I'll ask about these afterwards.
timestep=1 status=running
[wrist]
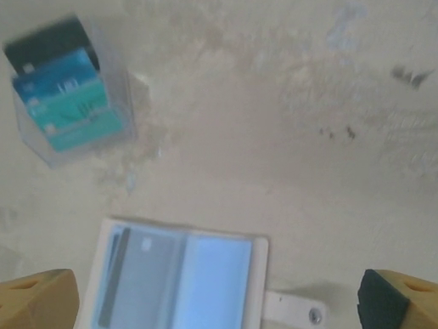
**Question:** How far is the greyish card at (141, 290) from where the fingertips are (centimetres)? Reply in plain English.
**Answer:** Straight-line range from the fingertips to the greyish card at (141, 290): 22.4 cm.

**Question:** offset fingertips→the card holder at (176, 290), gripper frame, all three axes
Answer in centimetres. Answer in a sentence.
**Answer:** The TCP reaches the card holder at (176, 290) after a tool-frame translation of 3.7 cm to the left, 15.3 cm down and 13.8 cm forward.

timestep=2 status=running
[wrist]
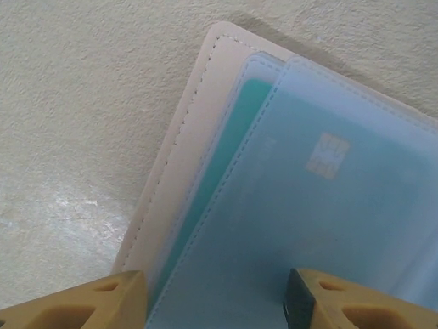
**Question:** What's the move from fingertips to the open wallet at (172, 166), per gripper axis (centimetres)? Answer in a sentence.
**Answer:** From the current fingertip position, the open wallet at (172, 166) is reached by moving 1.4 cm to the left, 2.8 cm up and 1.8 cm forward.

